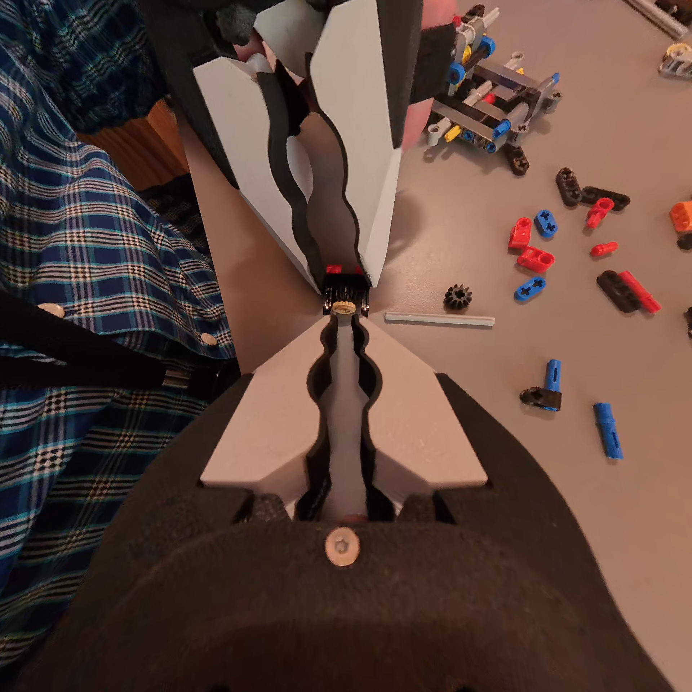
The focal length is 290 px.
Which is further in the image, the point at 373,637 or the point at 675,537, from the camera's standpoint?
the point at 675,537

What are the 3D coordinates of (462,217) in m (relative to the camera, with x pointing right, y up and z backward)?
(0.069, 0.076, -0.171)

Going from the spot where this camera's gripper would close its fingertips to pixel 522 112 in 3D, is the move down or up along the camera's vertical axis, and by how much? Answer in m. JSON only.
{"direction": "up", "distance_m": 0.115}

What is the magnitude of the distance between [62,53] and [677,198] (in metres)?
0.40

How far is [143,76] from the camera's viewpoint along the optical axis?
0.22m

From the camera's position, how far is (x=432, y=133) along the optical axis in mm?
173

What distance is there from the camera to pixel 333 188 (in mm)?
190

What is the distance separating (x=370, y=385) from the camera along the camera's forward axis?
105 millimetres

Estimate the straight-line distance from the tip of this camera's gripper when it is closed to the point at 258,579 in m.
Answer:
0.12

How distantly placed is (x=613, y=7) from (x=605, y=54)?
0.144 feet

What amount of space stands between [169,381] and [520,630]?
0.520ft

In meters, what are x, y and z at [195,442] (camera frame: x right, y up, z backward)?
(-0.037, -0.024, -0.072)

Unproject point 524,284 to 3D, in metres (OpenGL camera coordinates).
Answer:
(0.093, 0.032, -0.151)

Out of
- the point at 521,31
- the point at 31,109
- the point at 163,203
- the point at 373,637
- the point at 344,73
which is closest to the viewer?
the point at 373,637

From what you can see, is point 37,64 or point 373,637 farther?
point 37,64

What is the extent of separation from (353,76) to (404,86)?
18 mm

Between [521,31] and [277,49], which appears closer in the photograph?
[277,49]

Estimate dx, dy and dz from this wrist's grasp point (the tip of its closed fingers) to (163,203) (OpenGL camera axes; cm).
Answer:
(-19.1, 13.4, -15.1)

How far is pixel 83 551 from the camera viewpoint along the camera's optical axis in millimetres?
125

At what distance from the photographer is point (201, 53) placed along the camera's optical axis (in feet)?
0.34

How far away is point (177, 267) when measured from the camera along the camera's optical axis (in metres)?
0.18

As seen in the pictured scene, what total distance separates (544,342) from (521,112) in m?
0.13

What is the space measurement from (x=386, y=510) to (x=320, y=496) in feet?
0.10

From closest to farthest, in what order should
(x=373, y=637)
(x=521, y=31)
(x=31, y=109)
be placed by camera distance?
1. (x=373, y=637)
2. (x=31, y=109)
3. (x=521, y=31)

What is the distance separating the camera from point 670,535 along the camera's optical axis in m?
0.12

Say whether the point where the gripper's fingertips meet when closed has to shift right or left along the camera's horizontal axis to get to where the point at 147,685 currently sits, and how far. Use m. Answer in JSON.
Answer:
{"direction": "left", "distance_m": 0.025}

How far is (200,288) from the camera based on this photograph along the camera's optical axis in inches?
8.00
